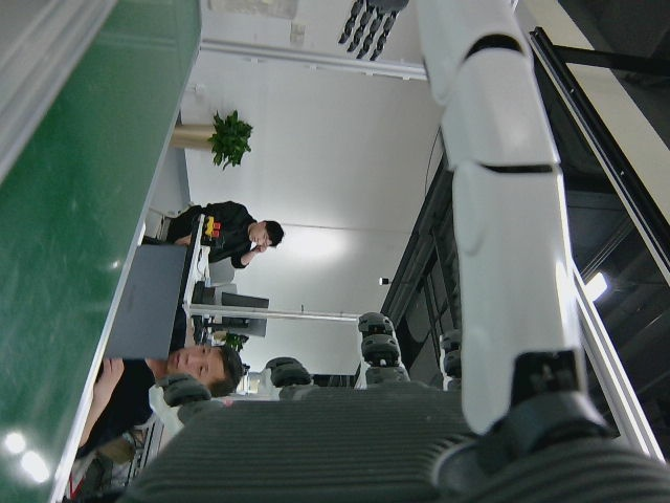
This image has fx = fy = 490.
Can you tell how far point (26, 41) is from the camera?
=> 35.6 cm.
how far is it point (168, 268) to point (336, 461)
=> 120.4 cm.
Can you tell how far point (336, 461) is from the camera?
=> 8.1 cm.
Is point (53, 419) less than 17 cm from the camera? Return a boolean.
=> False
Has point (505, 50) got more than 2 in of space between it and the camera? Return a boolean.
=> True
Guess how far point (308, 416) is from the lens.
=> 9.5 cm.
